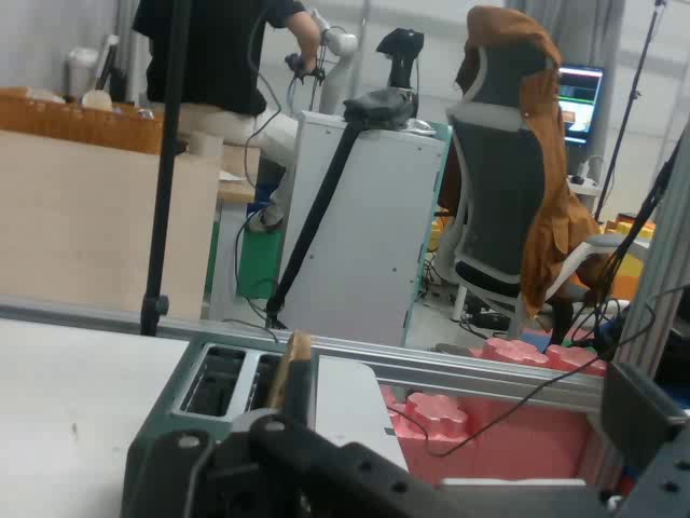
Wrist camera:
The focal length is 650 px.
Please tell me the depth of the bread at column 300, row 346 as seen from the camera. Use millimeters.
It's about 515 mm away.

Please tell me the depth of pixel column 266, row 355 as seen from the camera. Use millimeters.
It's about 607 mm away.

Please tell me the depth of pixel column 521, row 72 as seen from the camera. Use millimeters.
It's about 1698 mm away.

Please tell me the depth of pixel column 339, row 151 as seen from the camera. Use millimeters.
It's about 1264 mm away.

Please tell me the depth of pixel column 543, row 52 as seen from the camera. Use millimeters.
It's about 1640 mm away.

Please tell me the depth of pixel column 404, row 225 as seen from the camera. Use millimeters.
It's about 1335 mm away.

